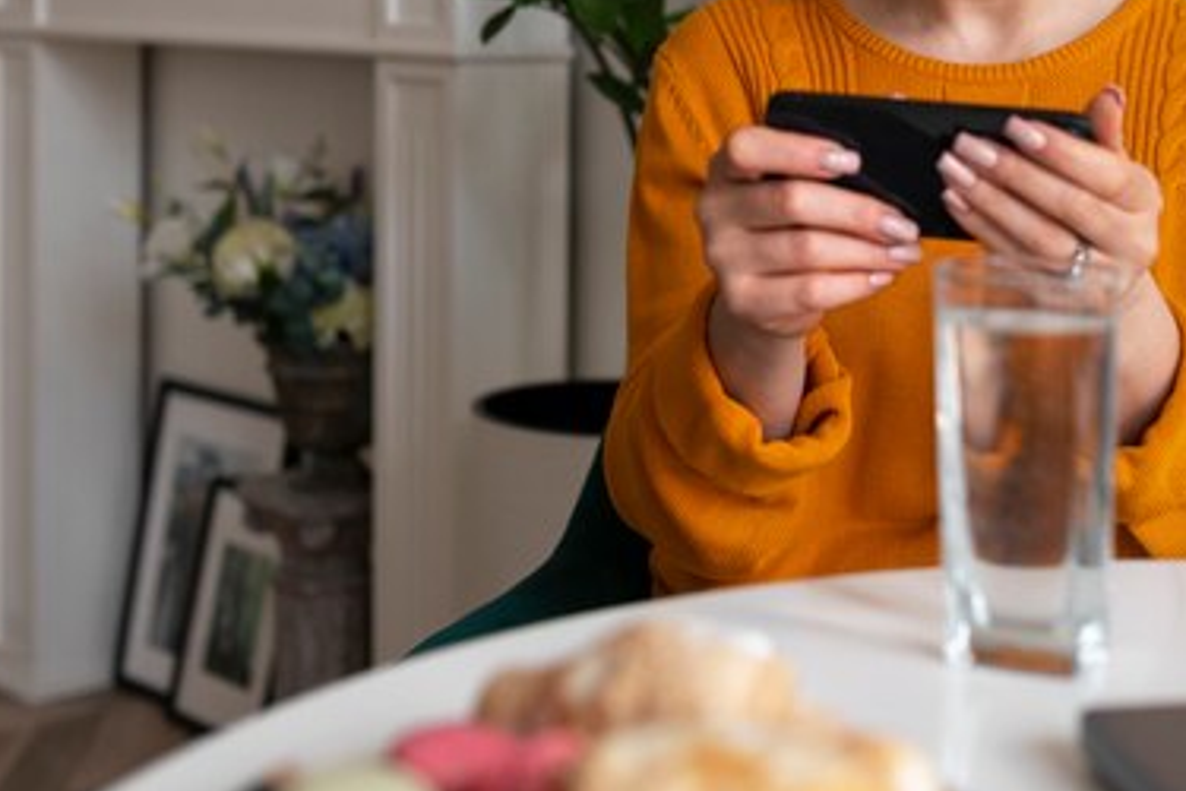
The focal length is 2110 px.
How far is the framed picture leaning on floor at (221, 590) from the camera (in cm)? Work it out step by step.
Endpoints: (235, 482), (191, 725)
True size ≈ 37.2 cm
Size in the image = √((235 − 191)² + (725 − 482)²) = 247 px
Depth = focal length × true size / size in the image = 2110 × 37.2 / 247 = 317.8 cm
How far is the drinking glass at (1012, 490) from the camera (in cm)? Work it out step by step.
Endpoints: (1023, 265), (1031, 670)
True size ≈ 15.3 cm
Size in the image = √((1031 − 1023)² + (670 − 265)²) = 405 px
Depth = focal length × true size / size in the image = 2110 × 15.3 / 405 = 79.7 cm
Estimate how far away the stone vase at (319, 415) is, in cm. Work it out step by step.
Endpoints: (316, 351), (316, 468)
True size ≈ 15.6 cm
Size in the image = 468 − 351 = 117 px
Depth = focal length × true size / size in the image = 2110 × 15.6 / 117 = 281.3 cm
